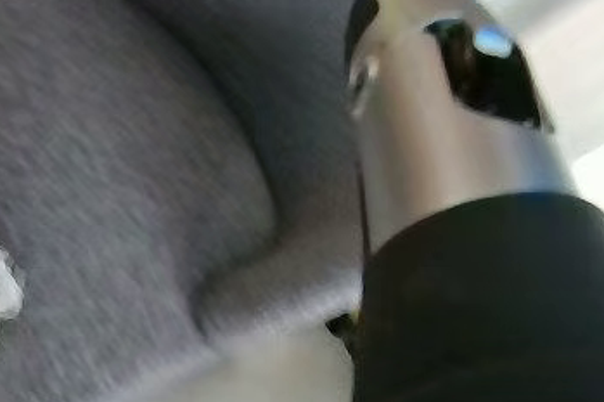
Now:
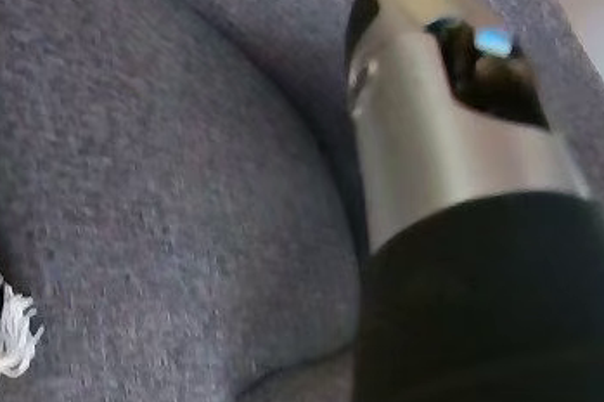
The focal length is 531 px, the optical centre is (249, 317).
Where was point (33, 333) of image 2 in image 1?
[17, 277]
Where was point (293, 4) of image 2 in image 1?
out of view
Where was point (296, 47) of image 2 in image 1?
out of view
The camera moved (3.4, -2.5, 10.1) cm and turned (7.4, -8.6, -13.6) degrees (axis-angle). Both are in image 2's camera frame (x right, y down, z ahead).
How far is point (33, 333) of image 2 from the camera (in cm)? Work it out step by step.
Same point in image 1: (17, 277)
Lens distortion: small
Corrected for the turn = (17, 277) rotated by (-7.4, 8.6, 13.6) degrees = (114, 304)
Parallax in x = 114 - 33 = 81 px
Pixels from centre = 114 - 249 = -135 px
Depth = (focal length × move right - pixels from centre × move ahead) / parallax = (531 × 3.4 - (-135) × 10.1) / 81 = (1805.4 - (-1363.5)) / 81 = 3168.9 / 81 = 39.1 cm
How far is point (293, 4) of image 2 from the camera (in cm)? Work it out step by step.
Same point in image 1: out of view, so can't triangulate
Depth ≈ 72.1 cm
